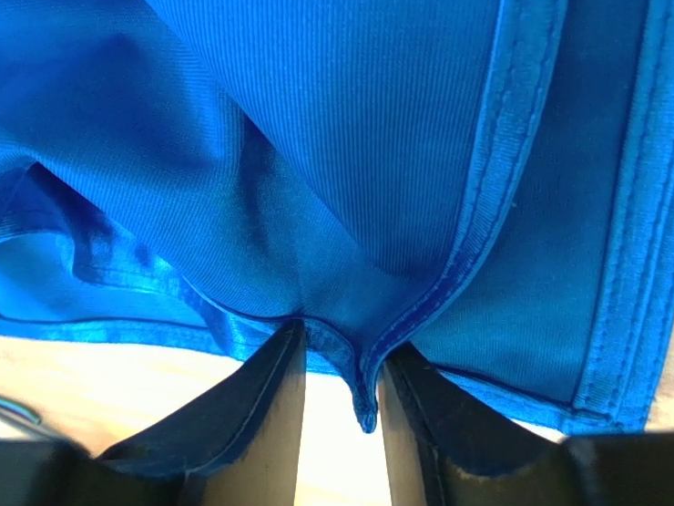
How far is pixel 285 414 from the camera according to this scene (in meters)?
0.103

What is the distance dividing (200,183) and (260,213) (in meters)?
0.015

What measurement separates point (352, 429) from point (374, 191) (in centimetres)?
9.5

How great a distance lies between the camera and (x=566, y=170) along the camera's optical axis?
10.3 centimetres

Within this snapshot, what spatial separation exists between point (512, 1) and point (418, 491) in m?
0.072

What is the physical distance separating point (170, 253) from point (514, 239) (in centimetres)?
7.5

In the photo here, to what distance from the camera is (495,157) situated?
0.104 metres

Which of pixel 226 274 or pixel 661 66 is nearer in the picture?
pixel 661 66

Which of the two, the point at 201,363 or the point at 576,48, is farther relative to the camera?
the point at 201,363

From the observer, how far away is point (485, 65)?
0.319ft

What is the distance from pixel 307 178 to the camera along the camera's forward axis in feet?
0.376

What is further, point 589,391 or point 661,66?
point 589,391

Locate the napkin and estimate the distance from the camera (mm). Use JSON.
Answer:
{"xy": [321, 126], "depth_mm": 107}

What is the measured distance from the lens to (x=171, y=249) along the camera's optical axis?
0.134 m

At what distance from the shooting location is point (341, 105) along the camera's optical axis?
105mm

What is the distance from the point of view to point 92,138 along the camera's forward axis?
125 millimetres

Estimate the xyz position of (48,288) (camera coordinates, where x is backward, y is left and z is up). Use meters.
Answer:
(-0.185, 0.091, -0.011)

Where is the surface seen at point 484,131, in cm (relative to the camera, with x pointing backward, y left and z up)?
(-10.2, -2.6, 2.1)
